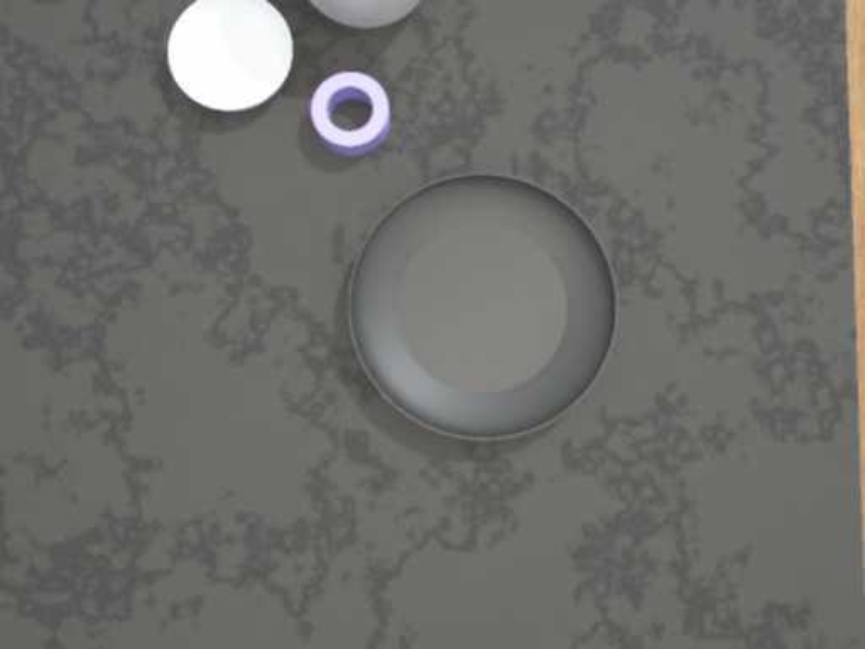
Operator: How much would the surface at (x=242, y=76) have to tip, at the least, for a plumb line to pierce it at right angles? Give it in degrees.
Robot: 0
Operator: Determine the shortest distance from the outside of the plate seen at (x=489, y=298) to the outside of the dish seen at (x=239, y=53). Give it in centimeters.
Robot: 11.5
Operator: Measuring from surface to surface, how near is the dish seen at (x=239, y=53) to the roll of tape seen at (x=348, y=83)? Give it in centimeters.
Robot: 2.5
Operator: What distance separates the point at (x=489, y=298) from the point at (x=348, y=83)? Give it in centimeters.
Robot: 17.4
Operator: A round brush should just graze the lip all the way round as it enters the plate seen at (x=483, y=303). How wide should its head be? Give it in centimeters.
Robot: 17.5
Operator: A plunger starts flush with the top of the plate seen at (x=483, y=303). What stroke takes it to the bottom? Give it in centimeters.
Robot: 1.7
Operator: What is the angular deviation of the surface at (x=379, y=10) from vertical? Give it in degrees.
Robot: 9
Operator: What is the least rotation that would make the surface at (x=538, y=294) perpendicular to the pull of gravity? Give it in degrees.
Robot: 0
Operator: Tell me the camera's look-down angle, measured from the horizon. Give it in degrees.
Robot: 83
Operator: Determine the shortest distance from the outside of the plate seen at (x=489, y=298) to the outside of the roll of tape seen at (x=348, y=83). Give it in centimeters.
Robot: 4.6
